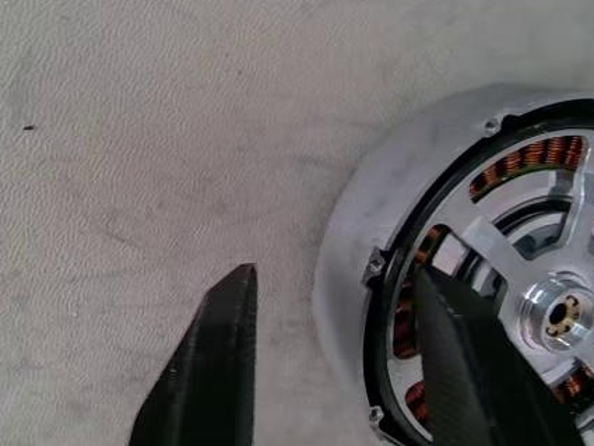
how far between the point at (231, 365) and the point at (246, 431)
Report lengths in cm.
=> 0.9
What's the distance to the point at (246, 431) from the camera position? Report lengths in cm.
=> 7.3
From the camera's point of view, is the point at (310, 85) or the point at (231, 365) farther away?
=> point at (310, 85)
